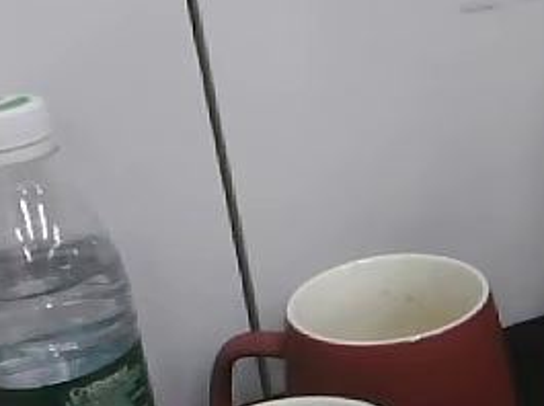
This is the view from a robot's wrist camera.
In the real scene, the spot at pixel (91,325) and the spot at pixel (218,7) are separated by 14 cm, point to point.
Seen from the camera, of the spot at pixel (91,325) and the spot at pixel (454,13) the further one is the spot at pixel (454,13).
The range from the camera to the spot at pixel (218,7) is 43 cm.
